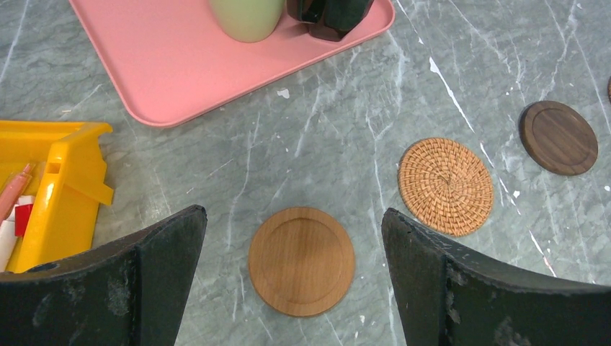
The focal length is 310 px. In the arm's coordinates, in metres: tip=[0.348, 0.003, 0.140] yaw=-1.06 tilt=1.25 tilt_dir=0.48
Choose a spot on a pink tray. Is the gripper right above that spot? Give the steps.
Pink tray: at (180, 64)
Where the gripper would land: (280, 246)
Gap right in the picture ≈ -0.107 m
Gap up in the picture ≈ 0.173 m
Picture right, in the arm's axes = (cos(yaw), sin(yaw)) = (cos(-1.06), sin(-1.06)) = (0.489, -0.872)
Picture up, in the arm's axes = (-sin(yaw), cos(yaw)) = (0.872, 0.489)
Move = gap right × picture right + gap up × picture up = -0.107 × (0.489, -0.872) + 0.173 × (0.872, 0.489) = (0.099, 0.178) m
New position = tip + move = (0.348, 0.003) + (0.099, 0.178) = (0.447, 0.181) m
Distance to move = √(0.099² + 0.178²) = 0.204 m
Lined up (within 0.02 m)? 0.204 ≥ 0.02, so no
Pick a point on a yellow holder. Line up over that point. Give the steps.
Yellow holder: at (64, 187)
Where the gripper would land: (280, 246)
Gap right in the picture ≈ -0.142 m
Gap up in the picture ≈ 0.023 m
Picture right, in the arm's axes = (cos(yaw), sin(yaw)) = (cos(-1.06), sin(-1.06)) = (0.489, -0.872)
Picture up, in the arm's axes = (-sin(yaw), cos(yaw)) = (0.872, 0.489)
Move = gap right × picture right + gap up × picture up = -0.142 × (0.489, -0.872) + 0.023 × (0.872, 0.489) = (-0.049, 0.135) m
New position = tip + move = (0.348, 0.003) + (-0.049, 0.135) = (0.299, 0.138) m
Distance to move = √((-0.049)² + 0.135²) = 0.144 m
Already lined up (within 0.02 m)? 0.144 ≥ 0.02, so no
